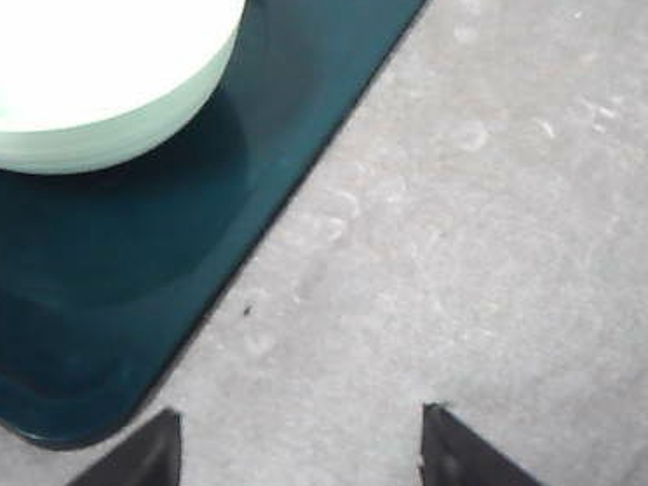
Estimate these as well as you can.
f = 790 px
Given 5.1 inches, is the tray near (79, 265) nearer the camera than that?
(1) Yes
(2) No
Answer: (2)
6 inches — is the spot at (469, 436) closer than that to the camera?
(1) No
(2) Yes
Answer: (2)
How far away from the viewer does the spot at (469, 310) sit?
(1) 7.7 inches
(2) 15.4 inches
(3) 10.9 inches
Answer: (3)
Who's farther from the camera here, the spot at (544, 108) or the spot at (201, 302)?
(1) the spot at (201, 302)
(2) the spot at (544, 108)
Answer: (2)
What's the depth of the spot at (279, 434) in this frame?
(1) 2.2 inches
(2) 20.8 inches
(3) 9.8 inches
(4) 4.7 inches
Answer: (3)
If I'm looking through this camera, how far away is the spot at (46, 171)?
(1) 5.3 inches
(2) 10.1 inches
Answer: (2)
What distance separates the tray near (79, 265) from the spot at (344, 361)?
(1) 3.8 inches
(2) 2.0 inches
Answer: (1)
